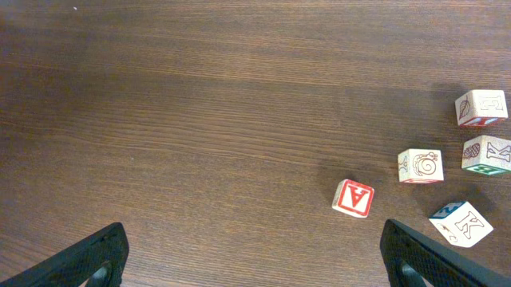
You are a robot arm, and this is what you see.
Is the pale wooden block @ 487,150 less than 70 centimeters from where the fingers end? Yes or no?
Yes.
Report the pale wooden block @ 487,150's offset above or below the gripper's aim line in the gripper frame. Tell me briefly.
It's 4.5 centimeters down.
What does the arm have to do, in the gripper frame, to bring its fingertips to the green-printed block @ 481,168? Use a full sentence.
Move the gripper 23.4 centimeters right, 6.7 centimeters down and 15.7 centimeters forward.
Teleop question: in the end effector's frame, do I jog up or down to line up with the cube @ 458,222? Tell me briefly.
It's down in the gripper's frame.
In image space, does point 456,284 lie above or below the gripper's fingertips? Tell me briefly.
In the frame, point 456,284 is below the gripper's fingertips.
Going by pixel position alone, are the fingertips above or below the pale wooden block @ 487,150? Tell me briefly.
In the frame, the fingertips are below the pale wooden block @ 487,150.
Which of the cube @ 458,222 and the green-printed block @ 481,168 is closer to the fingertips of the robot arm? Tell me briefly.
The cube — that one's closer.
